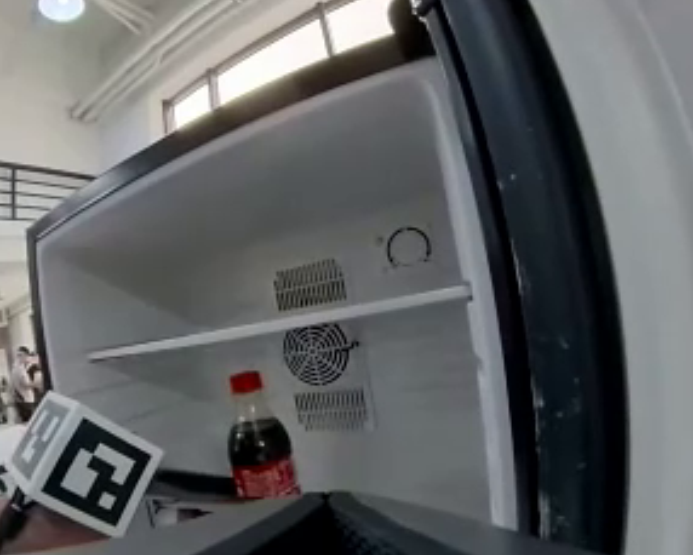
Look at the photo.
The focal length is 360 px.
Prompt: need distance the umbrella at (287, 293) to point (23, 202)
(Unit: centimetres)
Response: Not in frame.

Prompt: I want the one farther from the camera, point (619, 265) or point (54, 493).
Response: Point (54, 493).

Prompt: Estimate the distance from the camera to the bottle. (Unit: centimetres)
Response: 30.0cm.

